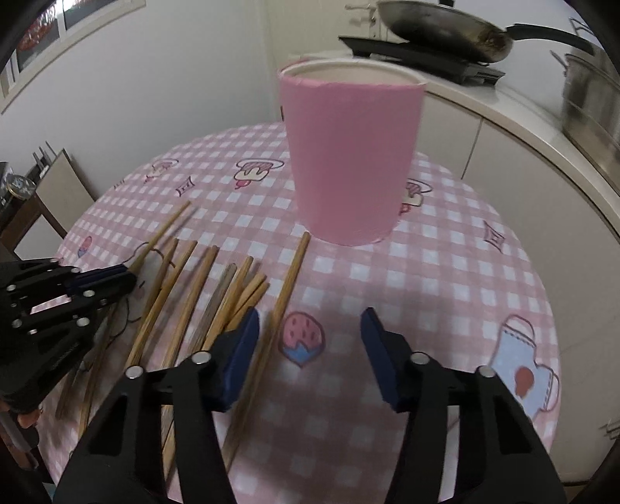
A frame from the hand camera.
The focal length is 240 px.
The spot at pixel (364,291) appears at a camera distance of 0.142 m.
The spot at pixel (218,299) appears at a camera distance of 0.146 m.
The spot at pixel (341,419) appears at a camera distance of 0.099 m.
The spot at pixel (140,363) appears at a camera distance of 0.119 m.
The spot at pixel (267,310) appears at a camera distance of 0.139 m.
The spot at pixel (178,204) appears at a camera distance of 0.208 m.
